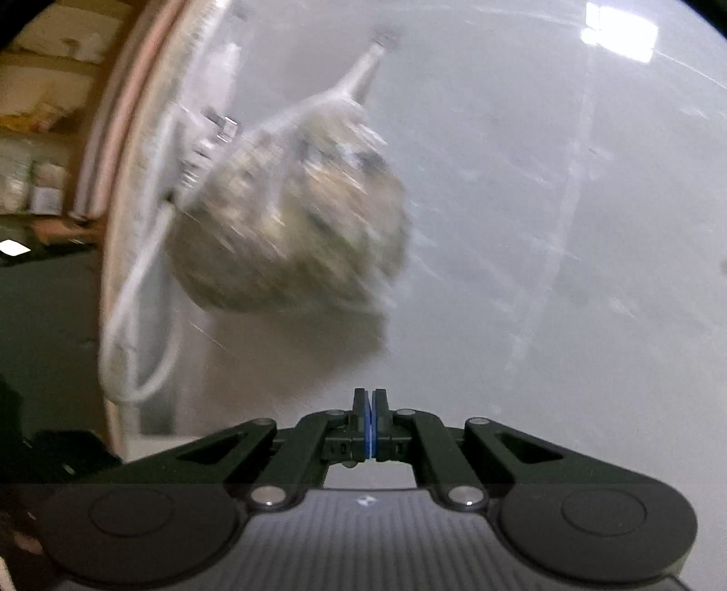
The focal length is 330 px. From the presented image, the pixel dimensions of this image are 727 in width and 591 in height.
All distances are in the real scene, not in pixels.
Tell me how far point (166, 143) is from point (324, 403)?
0.506 meters

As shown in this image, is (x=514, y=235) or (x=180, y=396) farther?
(x=180, y=396)

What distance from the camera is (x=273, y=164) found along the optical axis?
286mm

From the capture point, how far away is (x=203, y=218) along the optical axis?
0.291 metres

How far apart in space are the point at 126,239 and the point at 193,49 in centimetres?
38.3

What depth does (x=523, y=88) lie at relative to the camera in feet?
0.931

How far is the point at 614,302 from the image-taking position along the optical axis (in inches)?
10.41

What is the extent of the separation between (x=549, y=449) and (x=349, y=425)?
0.059 meters

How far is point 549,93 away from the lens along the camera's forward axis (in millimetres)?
271

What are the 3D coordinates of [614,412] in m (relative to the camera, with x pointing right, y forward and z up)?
(0.251, 0.265, -0.096)

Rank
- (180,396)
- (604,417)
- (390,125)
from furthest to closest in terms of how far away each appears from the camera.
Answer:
(180,396)
(390,125)
(604,417)

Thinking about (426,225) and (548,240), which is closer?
(548,240)

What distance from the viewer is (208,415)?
59.2 cm

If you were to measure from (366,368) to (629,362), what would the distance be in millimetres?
299

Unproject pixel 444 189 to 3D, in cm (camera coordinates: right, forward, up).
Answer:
(8.5, 34.1, 13.8)

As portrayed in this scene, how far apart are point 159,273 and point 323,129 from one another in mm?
442

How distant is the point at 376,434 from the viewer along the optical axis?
95 mm

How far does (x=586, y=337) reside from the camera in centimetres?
28.0

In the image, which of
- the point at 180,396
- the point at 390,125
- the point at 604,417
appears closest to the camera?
the point at 604,417

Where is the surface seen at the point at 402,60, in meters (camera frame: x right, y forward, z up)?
(0.048, 0.345, 0.333)

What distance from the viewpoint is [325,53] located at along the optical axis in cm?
39.4

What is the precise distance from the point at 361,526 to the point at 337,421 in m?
0.056

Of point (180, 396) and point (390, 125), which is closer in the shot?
point (390, 125)
